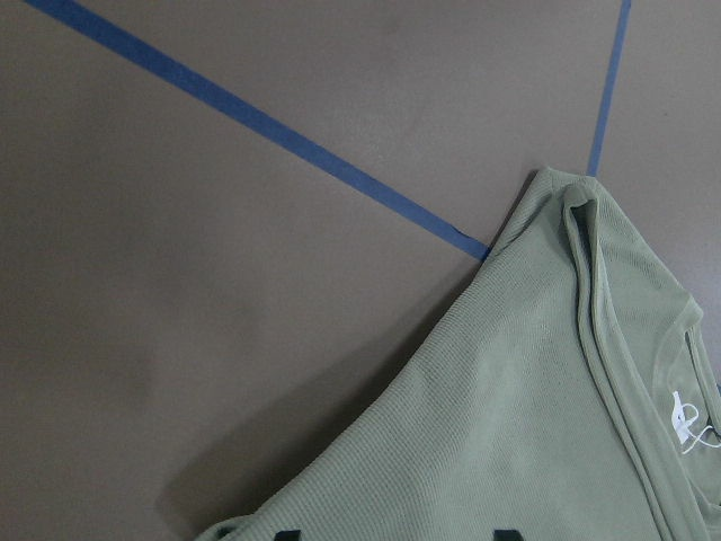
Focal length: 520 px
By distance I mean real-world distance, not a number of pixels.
Q: Next, the distance between the point at (348, 71) and the point at (239, 451).
A: 18.0 cm
Q: What is the distance between the camera and the point at (579, 89)?
A: 35.1 cm
Q: How far off is the point at (503, 130) from whoever took this picture?
A: 30.4 cm
Q: Quick one: depth of the point at (239, 451)?
A: 21.6 cm
Q: Compared with the point at (493, 384), is the point at (139, 364) closer to the camera? (yes/no)
A: Yes
Q: What's farther from the viewpoint: the point at (348, 71) or the point at (94, 349)?
A: The point at (348, 71)
